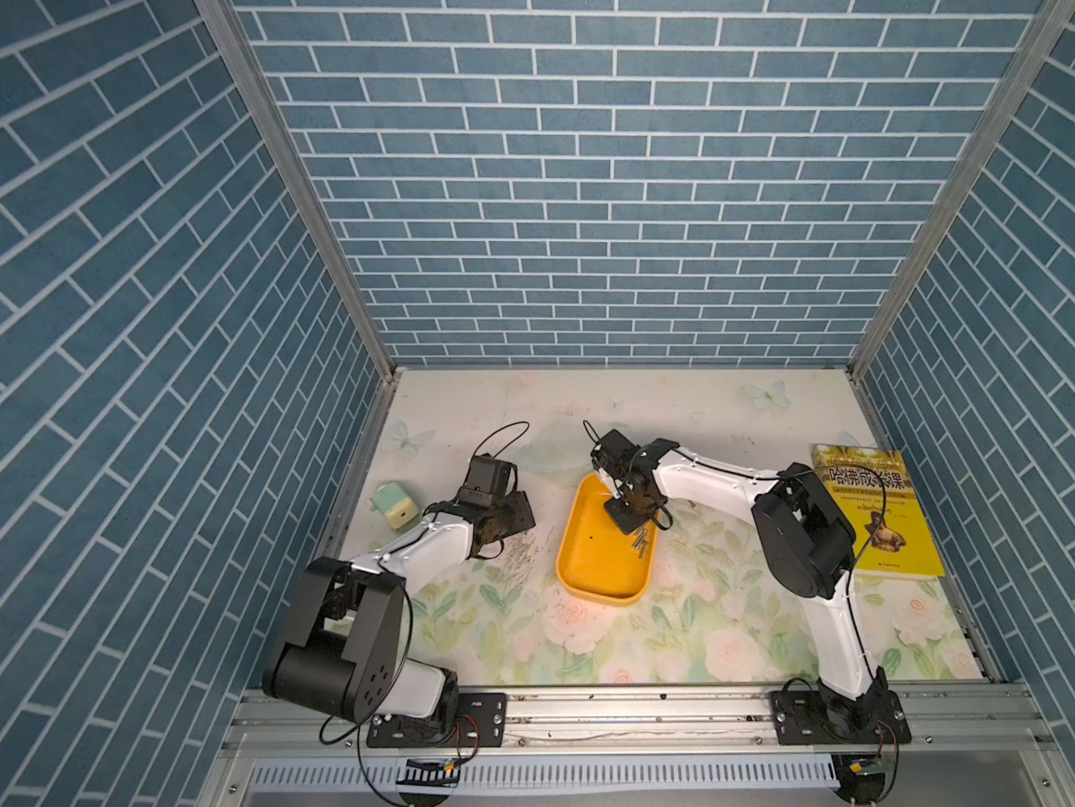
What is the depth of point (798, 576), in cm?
55.0
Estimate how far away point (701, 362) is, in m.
1.265
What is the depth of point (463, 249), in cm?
102.1
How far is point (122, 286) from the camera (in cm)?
57.4
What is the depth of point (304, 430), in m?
0.930
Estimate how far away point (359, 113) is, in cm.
82.2
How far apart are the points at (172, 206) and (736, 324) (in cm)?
102.4
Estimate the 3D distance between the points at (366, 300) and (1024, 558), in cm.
133.6
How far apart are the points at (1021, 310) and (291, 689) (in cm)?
108.4
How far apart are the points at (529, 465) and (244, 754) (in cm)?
62.8
